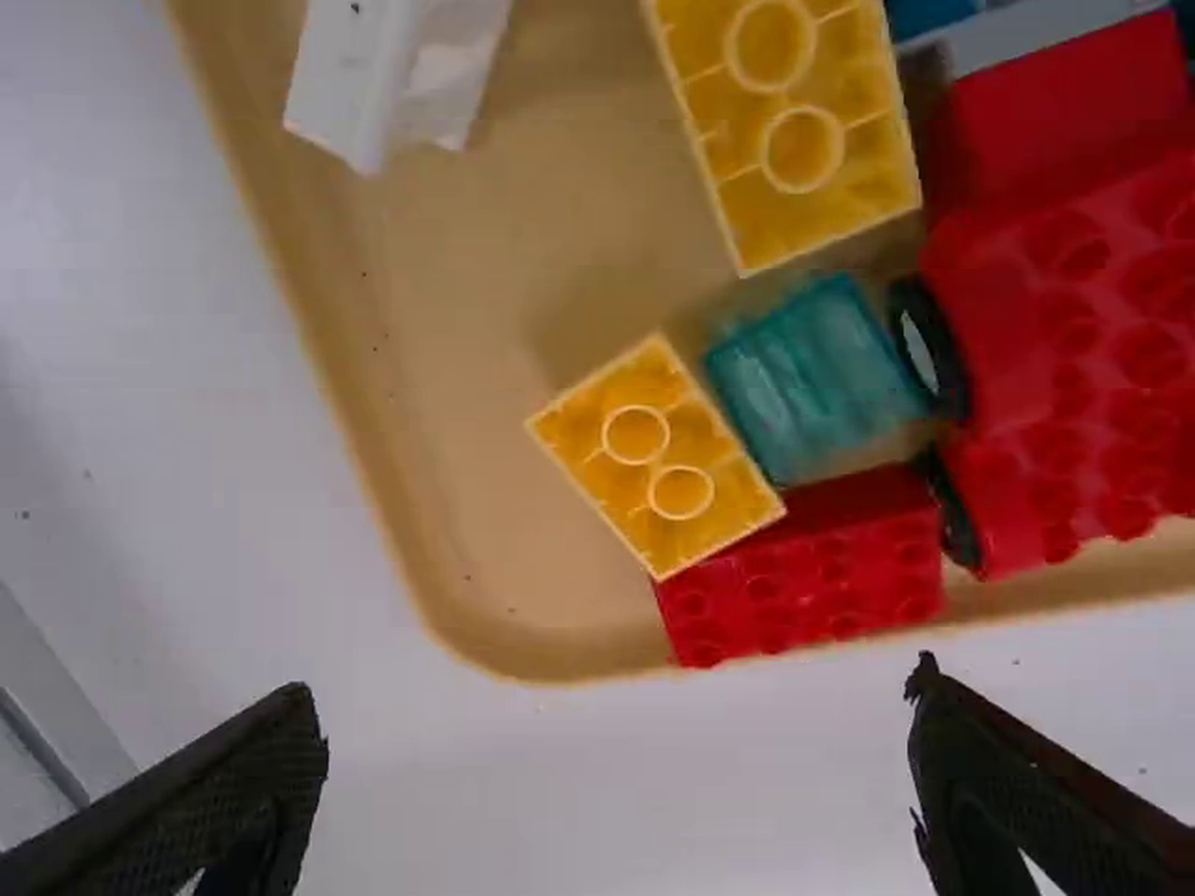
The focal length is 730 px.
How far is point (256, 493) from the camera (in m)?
0.18
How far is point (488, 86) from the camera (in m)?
0.13
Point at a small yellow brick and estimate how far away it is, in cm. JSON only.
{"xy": [658, 458], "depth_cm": 14.7}
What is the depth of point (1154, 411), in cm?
12.9
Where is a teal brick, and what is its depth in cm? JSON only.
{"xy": [816, 379], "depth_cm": 14.6}
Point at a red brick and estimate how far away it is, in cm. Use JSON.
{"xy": [803, 570], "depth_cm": 16.2}
